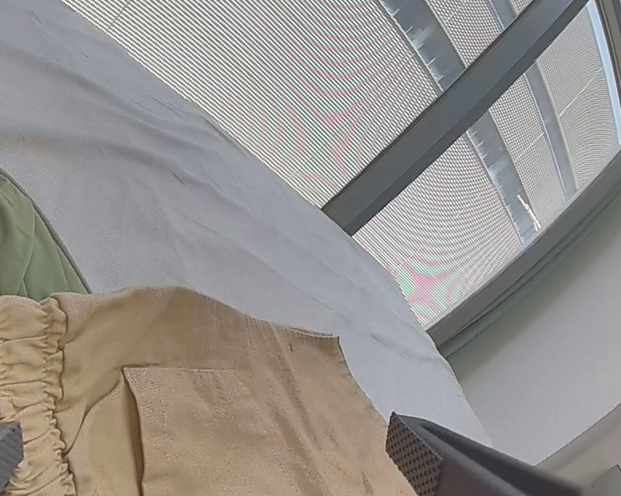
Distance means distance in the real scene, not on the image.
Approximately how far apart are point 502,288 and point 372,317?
4.674 feet

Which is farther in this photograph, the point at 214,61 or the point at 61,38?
the point at 214,61

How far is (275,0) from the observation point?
1.043 metres

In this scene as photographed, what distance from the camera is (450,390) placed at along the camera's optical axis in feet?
3.650

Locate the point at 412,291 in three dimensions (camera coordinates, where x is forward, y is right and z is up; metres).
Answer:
(2.009, 0.514, -0.217)

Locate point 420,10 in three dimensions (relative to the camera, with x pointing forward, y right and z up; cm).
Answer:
(127.8, 42.9, 81.9)

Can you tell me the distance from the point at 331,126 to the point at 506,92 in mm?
766

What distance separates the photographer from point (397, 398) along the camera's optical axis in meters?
0.642

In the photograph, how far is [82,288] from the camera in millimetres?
204

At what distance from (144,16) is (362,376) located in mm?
1034

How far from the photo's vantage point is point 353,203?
62.50 inches

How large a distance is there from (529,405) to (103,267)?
2169 millimetres

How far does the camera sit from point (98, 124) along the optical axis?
0.410m

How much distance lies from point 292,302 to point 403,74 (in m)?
1.179

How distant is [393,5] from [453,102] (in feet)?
1.456

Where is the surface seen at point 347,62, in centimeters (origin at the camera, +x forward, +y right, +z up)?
(128.2, 15.0, 62.6)

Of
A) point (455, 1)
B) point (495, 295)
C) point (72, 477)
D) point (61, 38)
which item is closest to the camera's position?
point (72, 477)

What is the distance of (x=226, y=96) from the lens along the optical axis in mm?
1175

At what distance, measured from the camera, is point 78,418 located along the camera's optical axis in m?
0.122

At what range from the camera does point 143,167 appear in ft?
1.444

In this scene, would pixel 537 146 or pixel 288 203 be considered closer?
pixel 288 203

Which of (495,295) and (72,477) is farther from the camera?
(495,295)

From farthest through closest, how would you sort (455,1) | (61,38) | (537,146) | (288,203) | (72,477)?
(537,146) > (455,1) > (288,203) > (61,38) > (72,477)
